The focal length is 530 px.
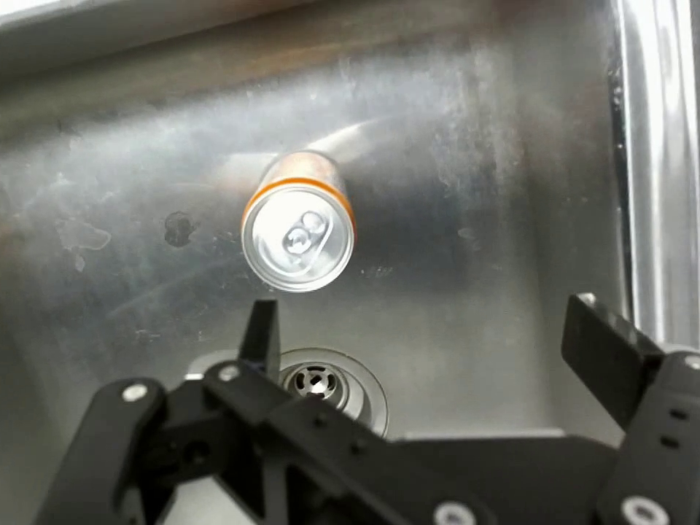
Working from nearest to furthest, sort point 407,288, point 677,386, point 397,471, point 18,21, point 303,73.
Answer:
1. point 397,471
2. point 677,386
3. point 18,21
4. point 303,73
5. point 407,288

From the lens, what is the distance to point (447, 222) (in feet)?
1.158

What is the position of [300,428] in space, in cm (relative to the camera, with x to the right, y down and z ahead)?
(-0.8, 2.8, 9.0)

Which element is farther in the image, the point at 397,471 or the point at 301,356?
the point at 301,356

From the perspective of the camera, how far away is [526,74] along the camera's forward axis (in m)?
0.298

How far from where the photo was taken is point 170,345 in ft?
1.230

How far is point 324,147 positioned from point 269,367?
228mm

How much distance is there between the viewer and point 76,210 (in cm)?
34.2

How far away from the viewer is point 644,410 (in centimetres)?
9.8

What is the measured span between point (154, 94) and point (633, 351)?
293 mm

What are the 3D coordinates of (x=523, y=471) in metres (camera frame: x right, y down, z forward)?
(0.029, 0.035, 0.091)

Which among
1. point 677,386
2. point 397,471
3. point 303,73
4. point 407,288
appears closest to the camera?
point 397,471

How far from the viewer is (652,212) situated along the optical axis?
24.1cm

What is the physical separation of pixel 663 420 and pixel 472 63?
0.266 m

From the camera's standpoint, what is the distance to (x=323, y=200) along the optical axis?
245 millimetres

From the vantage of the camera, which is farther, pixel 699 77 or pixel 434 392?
pixel 434 392

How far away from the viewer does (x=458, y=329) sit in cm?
37.6

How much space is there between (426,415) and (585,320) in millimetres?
263

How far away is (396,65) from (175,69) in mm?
132

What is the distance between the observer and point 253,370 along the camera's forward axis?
0.117 metres

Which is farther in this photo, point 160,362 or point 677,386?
point 160,362

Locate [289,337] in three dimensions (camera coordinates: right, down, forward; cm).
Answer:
(-4.3, 5.4, 37.8)

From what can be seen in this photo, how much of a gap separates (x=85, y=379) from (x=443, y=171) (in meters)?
0.287
